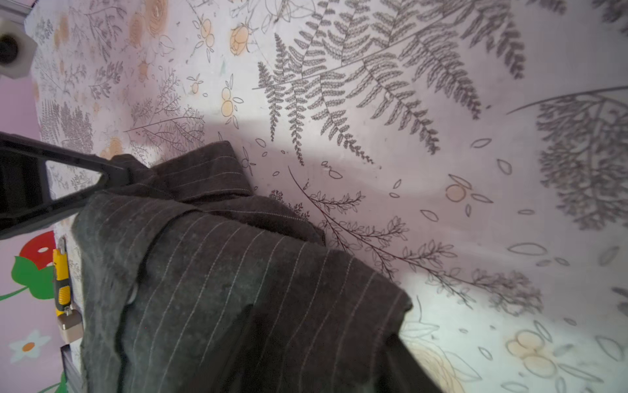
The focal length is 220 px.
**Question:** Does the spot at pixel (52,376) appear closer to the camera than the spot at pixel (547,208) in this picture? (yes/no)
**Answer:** No

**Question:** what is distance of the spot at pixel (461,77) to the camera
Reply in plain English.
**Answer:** Roughly 9 centimetres from the viewpoint.

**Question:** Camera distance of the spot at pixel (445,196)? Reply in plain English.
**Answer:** 10 centimetres.

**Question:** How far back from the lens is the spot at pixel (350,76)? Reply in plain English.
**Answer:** Somewhere near 12 centimetres.

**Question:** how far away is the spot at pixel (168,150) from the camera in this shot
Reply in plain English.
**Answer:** Depth: 21 centimetres.

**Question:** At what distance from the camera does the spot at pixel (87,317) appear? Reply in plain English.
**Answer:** Estimated at 13 centimetres.

